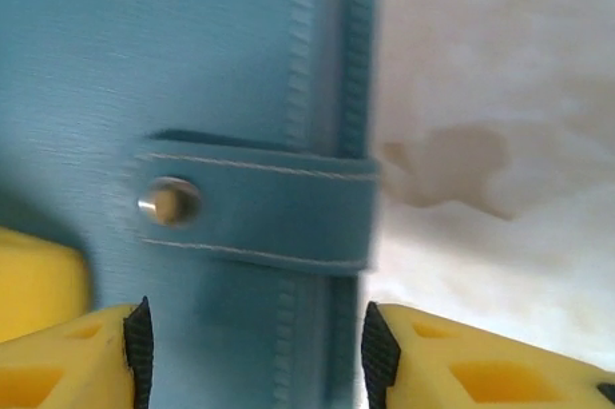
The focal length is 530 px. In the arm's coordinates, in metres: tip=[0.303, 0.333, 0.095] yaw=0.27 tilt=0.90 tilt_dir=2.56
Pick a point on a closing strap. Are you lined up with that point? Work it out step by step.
Closing strap: at (268, 206)
Going straight down, the gripper lands at: (276, 325)
Offset right in the image ≈ 0.003 m
Offset up in the image ≈ 0.022 m
Image right, in the arm's axes = (cos(yaw), sin(yaw)) = (cos(0.27), sin(0.27)) = (0.964, 0.267)
Image up, in the arm's axes = (-sin(yaw), cos(yaw)) = (-0.267, 0.964)
Move = offset right * image right + offset up * image up = 0.003 * (0.964, 0.267) + 0.022 * (-0.267, 0.964) = (-0.003, 0.022) m
Goal = tip + move = (0.303, 0.333) + (-0.003, 0.022) = (0.300, 0.355) m
Length of the move = sqrt((-0.003)^2 + 0.022^2) = 0.022 m
Lined up (within 0.02 m)? 0.022 >= 0.02, so no
